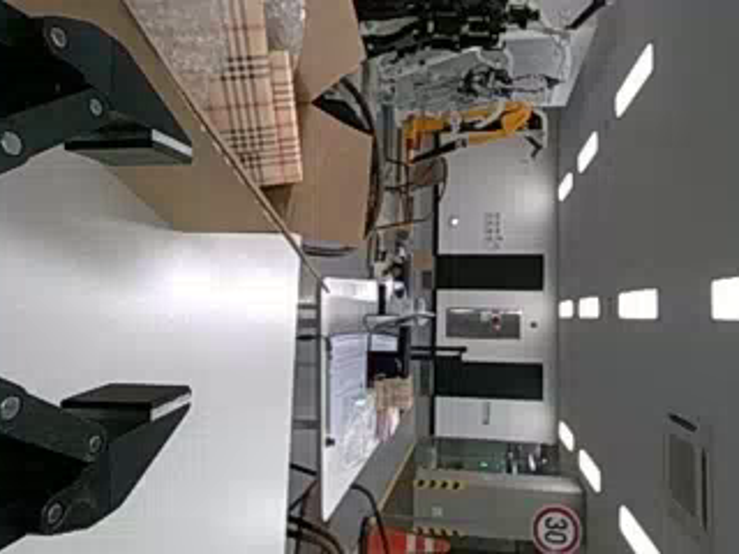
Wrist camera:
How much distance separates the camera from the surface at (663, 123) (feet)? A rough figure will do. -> 14
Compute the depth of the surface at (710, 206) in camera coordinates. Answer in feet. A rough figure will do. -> 11
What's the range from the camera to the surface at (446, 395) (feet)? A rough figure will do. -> 33
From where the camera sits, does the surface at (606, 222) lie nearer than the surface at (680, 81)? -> no
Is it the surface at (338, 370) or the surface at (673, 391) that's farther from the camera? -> surface at (673, 391)
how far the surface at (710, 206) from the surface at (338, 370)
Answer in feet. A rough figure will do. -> 11
